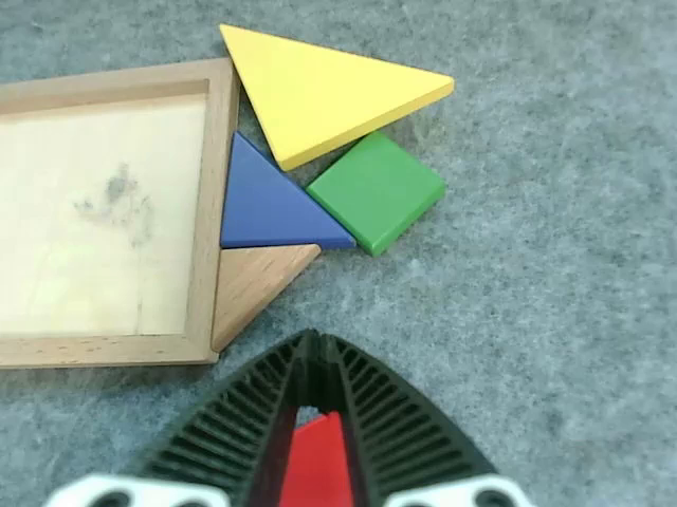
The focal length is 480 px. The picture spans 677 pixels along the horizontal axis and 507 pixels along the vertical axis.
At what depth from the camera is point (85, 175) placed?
0.190 metres

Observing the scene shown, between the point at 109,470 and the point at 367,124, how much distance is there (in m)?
0.141

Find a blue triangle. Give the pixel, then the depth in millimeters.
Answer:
[266,206], 167 millimeters

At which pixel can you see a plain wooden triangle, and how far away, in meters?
[252,283], 0.158 meters

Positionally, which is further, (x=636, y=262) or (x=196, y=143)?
(x=196, y=143)

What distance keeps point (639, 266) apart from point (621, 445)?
0.055 metres

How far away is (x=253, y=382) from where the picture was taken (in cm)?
10.4

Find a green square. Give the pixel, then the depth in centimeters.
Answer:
(378, 190), 16.3 centimeters

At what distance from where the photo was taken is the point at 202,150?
181 millimetres

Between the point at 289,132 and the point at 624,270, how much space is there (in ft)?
0.395

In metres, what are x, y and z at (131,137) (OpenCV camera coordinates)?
(-0.088, -0.047, 0.193)

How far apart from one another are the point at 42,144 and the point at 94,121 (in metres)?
0.023

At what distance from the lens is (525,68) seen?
0.183 meters

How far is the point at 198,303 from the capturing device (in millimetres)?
159

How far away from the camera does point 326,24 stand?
204 millimetres

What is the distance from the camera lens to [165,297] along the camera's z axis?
168mm

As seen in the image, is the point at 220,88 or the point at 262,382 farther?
the point at 220,88

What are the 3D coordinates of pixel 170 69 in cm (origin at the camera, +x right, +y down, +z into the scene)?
(-7.3, -7.5, 19.5)

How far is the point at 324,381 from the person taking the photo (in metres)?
0.119

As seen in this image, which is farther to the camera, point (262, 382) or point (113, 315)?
point (113, 315)

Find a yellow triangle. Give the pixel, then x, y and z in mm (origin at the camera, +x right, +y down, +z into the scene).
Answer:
[329,94], at (-8, -57, 171)
